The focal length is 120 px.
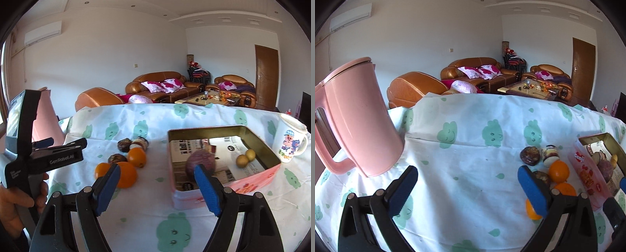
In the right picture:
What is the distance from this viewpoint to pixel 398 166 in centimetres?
19.5

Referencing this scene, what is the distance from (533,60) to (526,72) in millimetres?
899

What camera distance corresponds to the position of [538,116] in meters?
0.248

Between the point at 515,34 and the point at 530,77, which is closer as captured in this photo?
the point at 530,77

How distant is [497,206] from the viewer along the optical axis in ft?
0.438

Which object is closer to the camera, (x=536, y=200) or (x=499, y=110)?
(x=536, y=200)

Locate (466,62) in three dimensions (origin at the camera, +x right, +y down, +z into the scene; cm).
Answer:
(-7.3, -146.0, 249.6)

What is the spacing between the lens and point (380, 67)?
4.675 feet

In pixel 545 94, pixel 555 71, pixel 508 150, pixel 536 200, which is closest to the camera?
pixel 536 200

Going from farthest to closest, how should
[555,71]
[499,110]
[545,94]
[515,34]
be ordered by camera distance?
[515,34], [555,71], [545,94], [499,110]

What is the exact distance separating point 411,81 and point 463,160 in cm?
108.6

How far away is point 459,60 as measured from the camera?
2.432 meters

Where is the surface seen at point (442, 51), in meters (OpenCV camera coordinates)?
(-0.605, -1.645, 2.205)

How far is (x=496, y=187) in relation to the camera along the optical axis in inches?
6.31

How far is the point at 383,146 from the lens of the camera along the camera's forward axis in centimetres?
18.3

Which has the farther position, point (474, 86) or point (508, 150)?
point (474, 86)

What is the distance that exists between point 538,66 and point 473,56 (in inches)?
82.24

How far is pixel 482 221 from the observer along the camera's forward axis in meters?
0.115

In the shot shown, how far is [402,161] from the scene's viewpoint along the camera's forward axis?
0.673ft

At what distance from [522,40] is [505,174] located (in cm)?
468.1

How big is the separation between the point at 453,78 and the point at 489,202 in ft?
7.771

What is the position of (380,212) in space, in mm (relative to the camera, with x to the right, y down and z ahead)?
(-49, 47, 39)

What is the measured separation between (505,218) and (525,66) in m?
4.460
